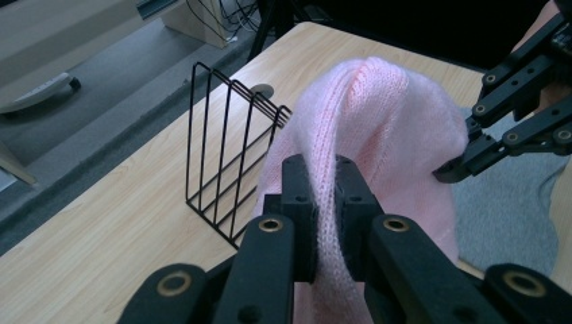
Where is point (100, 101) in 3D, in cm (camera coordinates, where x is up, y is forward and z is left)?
(31.1, 151.7, 96.6)

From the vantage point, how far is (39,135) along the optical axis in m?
1.409

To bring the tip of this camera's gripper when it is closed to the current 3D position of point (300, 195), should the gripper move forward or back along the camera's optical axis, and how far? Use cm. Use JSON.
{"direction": "back", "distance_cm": 3.0}

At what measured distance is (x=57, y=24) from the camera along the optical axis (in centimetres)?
107.3

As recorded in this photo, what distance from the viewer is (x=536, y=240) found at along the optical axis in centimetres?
33.2

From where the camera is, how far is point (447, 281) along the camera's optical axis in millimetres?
53

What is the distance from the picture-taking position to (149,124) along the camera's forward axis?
1371 mm

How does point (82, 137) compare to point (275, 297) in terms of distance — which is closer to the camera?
point (275, 297)

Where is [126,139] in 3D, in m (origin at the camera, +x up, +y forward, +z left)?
(0.099, 1.330, 0.728)

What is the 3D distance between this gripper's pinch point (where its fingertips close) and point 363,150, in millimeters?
38

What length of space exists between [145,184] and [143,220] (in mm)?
63

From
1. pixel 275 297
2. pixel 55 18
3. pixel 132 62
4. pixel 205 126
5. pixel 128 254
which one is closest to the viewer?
pixel 275 297

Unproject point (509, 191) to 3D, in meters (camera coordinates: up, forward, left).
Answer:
(-0.038, 0.371, -0.287)

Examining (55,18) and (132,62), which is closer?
(55,18)

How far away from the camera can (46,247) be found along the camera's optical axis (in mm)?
393

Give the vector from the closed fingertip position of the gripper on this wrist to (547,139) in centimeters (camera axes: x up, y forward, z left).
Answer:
(1.9, 5.1, -13.7)

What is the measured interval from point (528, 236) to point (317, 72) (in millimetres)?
407

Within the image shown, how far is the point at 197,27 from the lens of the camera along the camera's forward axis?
170.4 centimetres

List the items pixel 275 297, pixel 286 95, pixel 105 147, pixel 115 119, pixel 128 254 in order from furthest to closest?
pixel 115 119, pixel 105 147, pixel 286 95, pixel 128 254, pixel 275 297

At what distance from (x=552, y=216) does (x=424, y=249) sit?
0.409m

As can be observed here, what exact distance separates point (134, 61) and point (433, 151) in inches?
75.54

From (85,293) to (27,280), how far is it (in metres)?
0.088

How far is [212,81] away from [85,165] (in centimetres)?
70.8

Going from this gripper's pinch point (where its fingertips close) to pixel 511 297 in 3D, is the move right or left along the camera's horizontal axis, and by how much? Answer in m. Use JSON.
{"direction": "right", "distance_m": 0.030}

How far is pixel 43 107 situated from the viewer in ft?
5.028

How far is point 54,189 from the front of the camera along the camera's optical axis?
3.940ft

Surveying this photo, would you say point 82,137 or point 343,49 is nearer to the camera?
point 343,49
